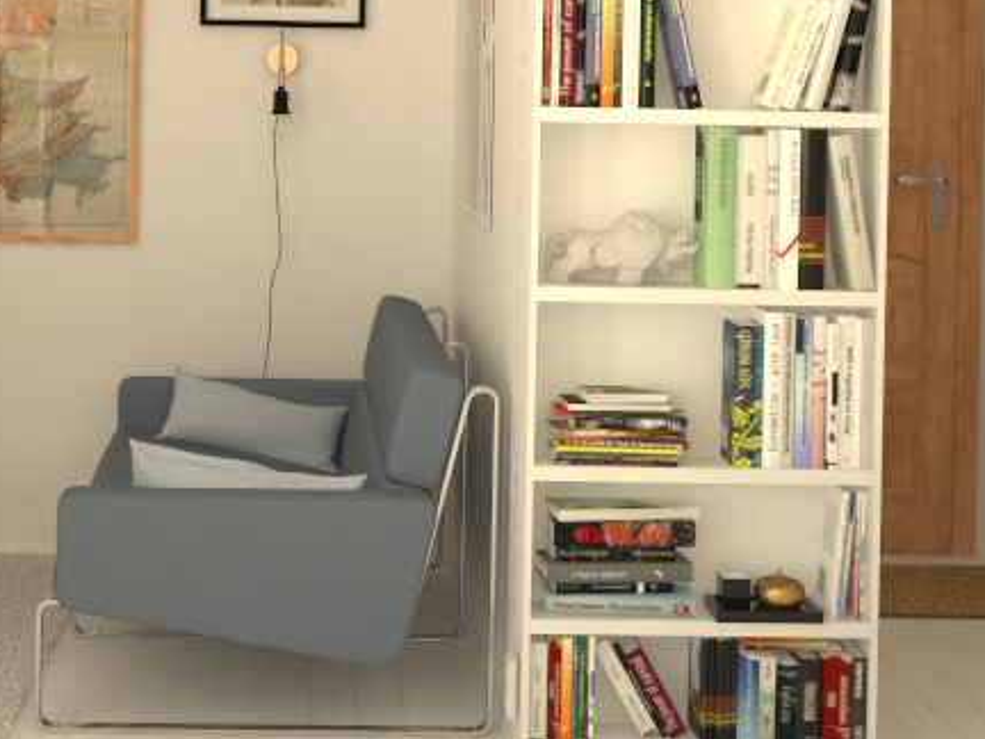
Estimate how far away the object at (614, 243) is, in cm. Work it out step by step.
Endpoints: (544, 280), (690, 231)
True size ~ 31.0 cm
Size in pixels = sqrt((690 - 544)**2 + (280 - 231)**2) = 154 px
Focal length ~ 2020 px
Distance = focal length * true size / size in pixels = 2020 * 31.0 / 154 = 406.6 cm
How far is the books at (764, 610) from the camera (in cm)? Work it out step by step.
Endpoints: (707, 607), (821, 609)
True size ~ 23.1 cm
Size in pixels = sqrt((821 - 707)**2 + (609 - 607)**2) = 114 px
Distance = focal length * true size / size in pixels = 2020 * 23.1 / 114 = 409.3 cm
